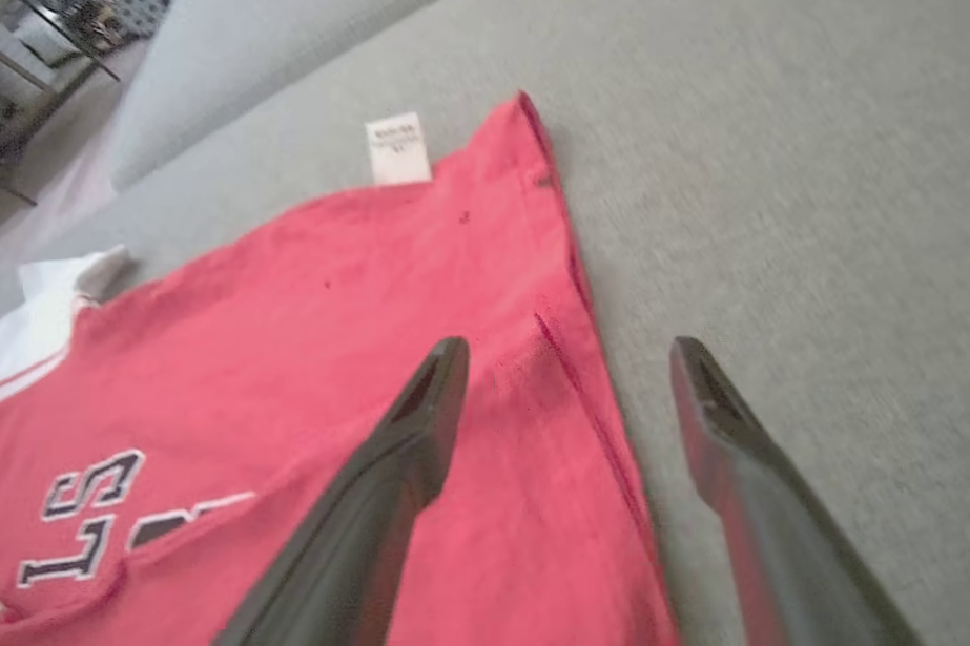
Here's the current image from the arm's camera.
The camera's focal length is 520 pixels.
What would you say the width of the white care label @ <399, 159> is?
A) 6 cm
B) 25 cm
C) 3 cm
D) 12 cm
C)
What distance is there between the garment @ <128, 479> and the white care label @ <399, 159>?
A) 34 cm
B) 20 cm
B)
Report the depth value at the garment @ <128, 479>.
A) 59 cm
B) 23 cm
C) 94 cm
D) 37 cm
B)
